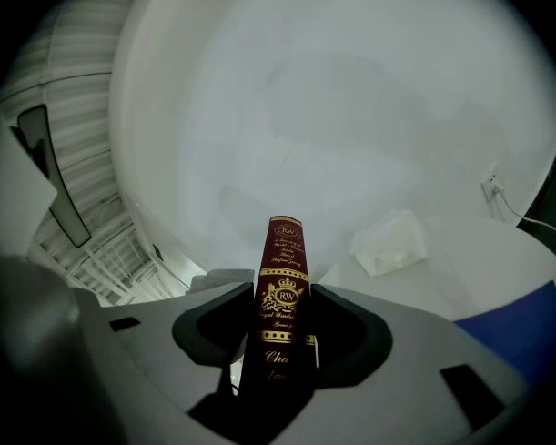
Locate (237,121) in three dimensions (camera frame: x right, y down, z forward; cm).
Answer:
(-10.8, -26.4, 30.0)

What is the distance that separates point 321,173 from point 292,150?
88 mm

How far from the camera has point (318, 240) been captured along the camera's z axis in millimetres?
412

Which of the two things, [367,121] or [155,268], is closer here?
[367,121]

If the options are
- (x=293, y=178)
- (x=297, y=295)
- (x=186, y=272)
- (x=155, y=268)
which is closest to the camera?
(x=297, y=295)

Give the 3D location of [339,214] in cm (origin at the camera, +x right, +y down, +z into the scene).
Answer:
(16.4, -2.1, 34.4)

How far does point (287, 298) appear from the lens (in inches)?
3.82

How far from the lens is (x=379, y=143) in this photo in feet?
0.720

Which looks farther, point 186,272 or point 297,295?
point 186,272

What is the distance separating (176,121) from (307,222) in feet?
1.883

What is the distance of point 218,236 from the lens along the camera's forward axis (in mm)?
596

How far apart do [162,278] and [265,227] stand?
3.368 m

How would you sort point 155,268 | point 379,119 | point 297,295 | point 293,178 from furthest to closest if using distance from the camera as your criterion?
point 155,268
point 293,178
point 379,119
point 297,295

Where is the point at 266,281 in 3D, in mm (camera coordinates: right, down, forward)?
(-9, 47, 103)

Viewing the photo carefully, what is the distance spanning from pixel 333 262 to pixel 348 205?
21.3cm

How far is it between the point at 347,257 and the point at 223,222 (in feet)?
1.550

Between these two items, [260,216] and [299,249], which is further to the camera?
[260,216]

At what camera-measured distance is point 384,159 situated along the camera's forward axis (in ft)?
0.765

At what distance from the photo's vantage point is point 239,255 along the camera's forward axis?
24.21 inches

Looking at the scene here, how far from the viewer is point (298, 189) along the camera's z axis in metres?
0.350

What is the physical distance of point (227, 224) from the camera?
532mm

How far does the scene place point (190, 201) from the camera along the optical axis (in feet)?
1.781

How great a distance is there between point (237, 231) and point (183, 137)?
1.335ft
